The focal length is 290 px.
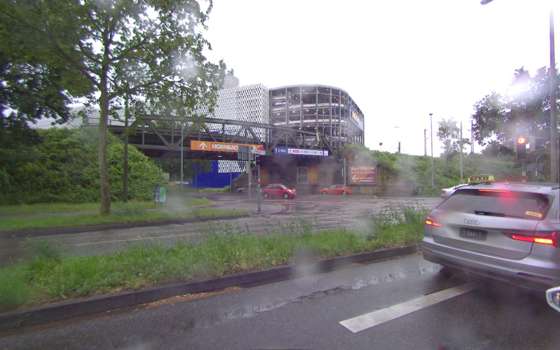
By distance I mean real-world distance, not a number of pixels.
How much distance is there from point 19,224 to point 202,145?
24.0 meters

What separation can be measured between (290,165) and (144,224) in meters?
35.4

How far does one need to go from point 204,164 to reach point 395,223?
193ft

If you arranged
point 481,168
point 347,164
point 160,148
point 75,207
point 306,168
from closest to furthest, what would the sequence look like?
point 75,207
point 160,148
point 347,164
point 306,168
point 481,168

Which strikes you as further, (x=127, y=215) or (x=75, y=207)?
(x=75, y=207)

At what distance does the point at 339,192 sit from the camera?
111ft

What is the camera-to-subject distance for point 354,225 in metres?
6.53

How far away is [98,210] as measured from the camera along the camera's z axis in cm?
1147

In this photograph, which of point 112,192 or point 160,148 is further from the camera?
point 160,148

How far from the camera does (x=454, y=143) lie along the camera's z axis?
46834 millimetres

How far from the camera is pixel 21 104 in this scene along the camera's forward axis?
1421 centimetres

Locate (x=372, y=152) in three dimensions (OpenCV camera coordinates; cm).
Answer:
(1310, -349, 4178)

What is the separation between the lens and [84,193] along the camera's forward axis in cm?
1965

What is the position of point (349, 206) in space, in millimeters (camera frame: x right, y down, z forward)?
(4324, 1804, 18439)

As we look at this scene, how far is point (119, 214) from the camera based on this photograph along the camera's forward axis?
427 inches

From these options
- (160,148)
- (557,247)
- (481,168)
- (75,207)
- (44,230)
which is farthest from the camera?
(481,168)

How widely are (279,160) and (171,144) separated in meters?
19.9

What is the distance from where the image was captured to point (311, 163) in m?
43.5

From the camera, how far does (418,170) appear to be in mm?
40782

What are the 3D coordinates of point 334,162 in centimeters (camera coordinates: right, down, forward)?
(775, -205, 4240)

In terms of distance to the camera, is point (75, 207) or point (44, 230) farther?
point (75, 207)

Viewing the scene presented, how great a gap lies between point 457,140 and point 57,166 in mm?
50697

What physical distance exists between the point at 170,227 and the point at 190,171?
198 ft
